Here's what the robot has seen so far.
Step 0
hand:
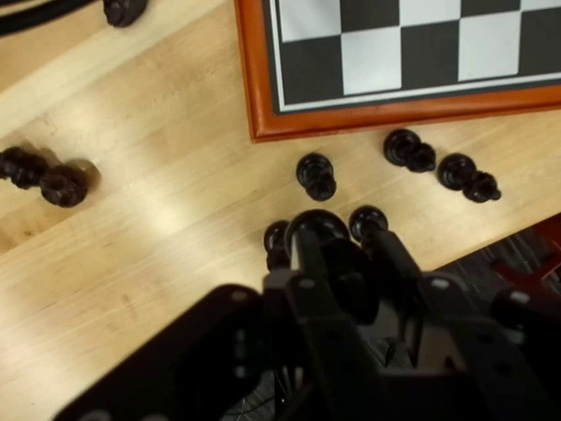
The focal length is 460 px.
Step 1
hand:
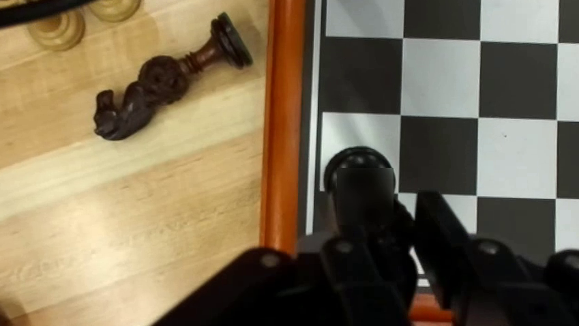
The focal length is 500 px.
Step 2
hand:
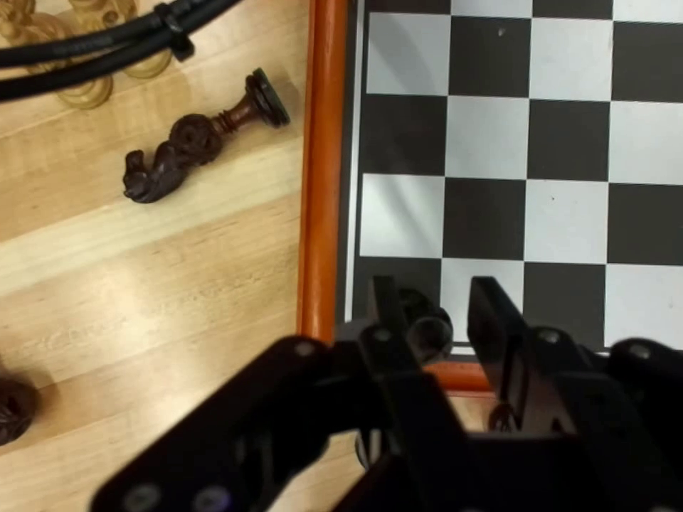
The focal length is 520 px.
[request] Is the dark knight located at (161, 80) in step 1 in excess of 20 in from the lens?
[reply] No.
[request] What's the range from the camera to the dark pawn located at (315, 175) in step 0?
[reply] It's roughly 12.6 in from the lens.
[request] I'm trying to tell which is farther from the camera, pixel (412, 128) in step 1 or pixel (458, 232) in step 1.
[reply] Pixel (412, 128) in step 1 is more distant.
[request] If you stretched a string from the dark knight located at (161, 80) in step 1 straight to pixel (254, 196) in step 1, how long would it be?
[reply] roughly 3.1 in
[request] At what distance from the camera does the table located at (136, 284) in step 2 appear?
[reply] I'd estimate 10.9 in.
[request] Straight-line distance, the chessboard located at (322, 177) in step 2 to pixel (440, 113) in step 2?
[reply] About 2.6 in apart.
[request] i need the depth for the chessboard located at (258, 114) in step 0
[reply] 13.2 in, roughly.
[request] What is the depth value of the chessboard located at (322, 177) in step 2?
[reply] Somewhere near 10.1 in.
